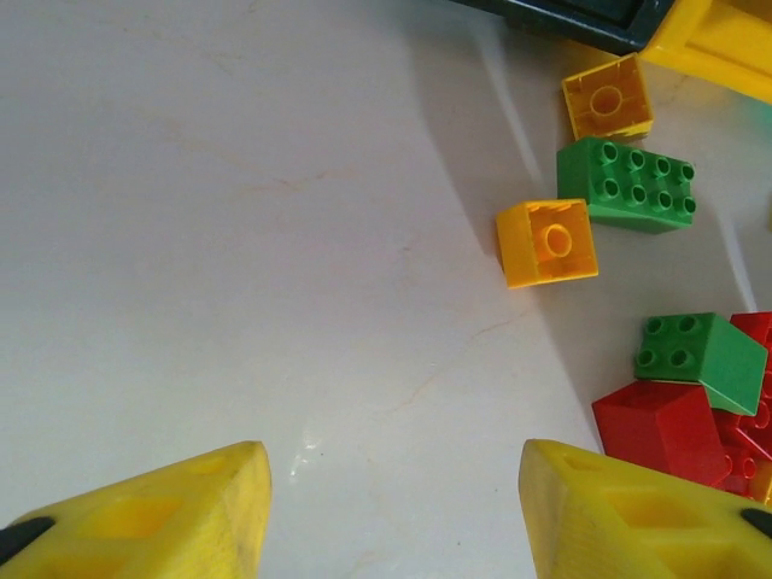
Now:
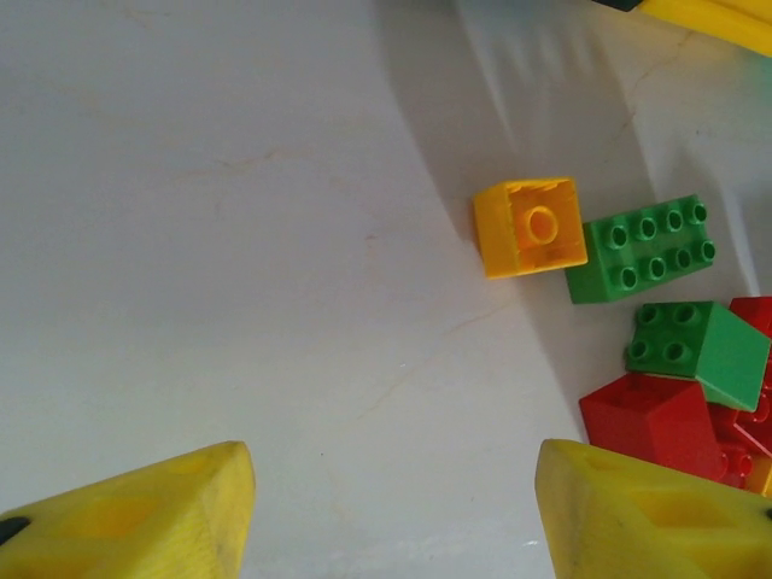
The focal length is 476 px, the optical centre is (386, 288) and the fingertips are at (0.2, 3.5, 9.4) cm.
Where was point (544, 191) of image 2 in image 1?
[559, 211]
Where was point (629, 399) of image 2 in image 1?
[637, 402]
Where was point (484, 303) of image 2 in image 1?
[505, 310]
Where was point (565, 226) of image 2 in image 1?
[578, 242]
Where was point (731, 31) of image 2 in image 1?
[723, 77]
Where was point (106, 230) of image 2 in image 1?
[183, 236]
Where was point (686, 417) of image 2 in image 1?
[692, 419]
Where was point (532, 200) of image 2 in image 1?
[549, 219]
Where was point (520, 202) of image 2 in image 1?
[538, 220]
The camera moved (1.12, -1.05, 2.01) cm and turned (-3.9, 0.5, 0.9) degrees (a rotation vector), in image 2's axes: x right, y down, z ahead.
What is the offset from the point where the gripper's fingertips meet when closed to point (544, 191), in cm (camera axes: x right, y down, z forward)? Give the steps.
Match in image 1: (559, 211)
Lens distortion: small
With the camera's turn undone = (559, 211) rotated by (3.9, -0.5, -0.9) degrees = (555, 175)
Parallax in y = 175 - 191 = -16 px
Pixels from centre = 175 - 288 = -113 px
Depth = (focal length * move down - pixels from centre * move ahead) / parallax = (476 * (-1.05) - (-113) * 2.01) / (-16) = (-499.8 - (-227.13)) / (-16) = -272.67 / (-16) = 17.0 cm
Right of the camera = (x - centre x) * depth / focal length = (544 - 386) * 17.0 / 476 = 5.6 cm
Down from the camera = (y - centre y) * depth / focal length = (191 - 288) * 17.0 / 476 = -3.5 cm
From the fingertips = (right, down, depth) - fingertips = (5.6, -3.5, 17.0) - (0.2, 3.5, 9.4) = (5.4, -7.0, 7.6) cm
Between the fingers? no
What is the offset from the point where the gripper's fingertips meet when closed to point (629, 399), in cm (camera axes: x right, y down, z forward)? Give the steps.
Match in image 1: (637, 402)
Lens distortion: small
With the camera's turn undone = (637, 402) rotated by (3.9, -0.5, -0.9) degrees = (630, 364)
Parallax in y = 364 - 399 = -35 px
Pixels from centre = 364 - 288 = 76 px
Depth = (focal length * move down - pixels from centre * move ahead) / parallax = (476 * (-1.05) - 76 * 2.01) / (-35) = (-499.8 - 152.76) / (-35) = -652.56 / (-35) = 18.6 cm
Right of the camera = (x - centre x) * depth / focal length = (629 - 386) * 18.6 / 476 = 9.5 cm
Down from the camera = (y - centre y) * depth / focal length = (399 - 288) * 18.6 / 476 = 4.3 cm
From the fingertips = (right, down, depth) - fingertips = (9.5, 4.3, 18.6) - (0.2, 3.5, 9.4) = (9.3, 0.8, 9.2) cm
Between the fingers? no
